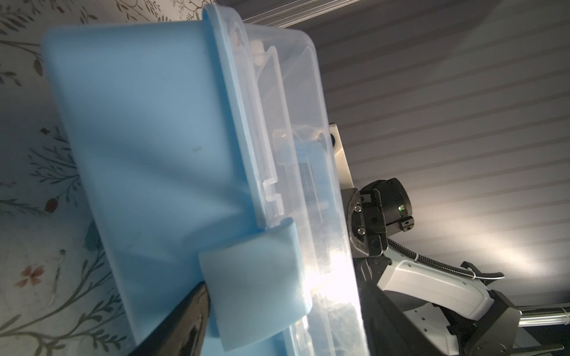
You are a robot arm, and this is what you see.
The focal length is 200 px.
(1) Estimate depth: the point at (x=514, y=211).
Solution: 0.607 meters from the camera.
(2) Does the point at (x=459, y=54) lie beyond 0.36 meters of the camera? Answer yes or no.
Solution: yes
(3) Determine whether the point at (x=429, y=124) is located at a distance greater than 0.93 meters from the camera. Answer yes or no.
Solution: no
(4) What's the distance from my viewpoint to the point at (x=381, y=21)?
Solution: Looks like 0.585 meters.
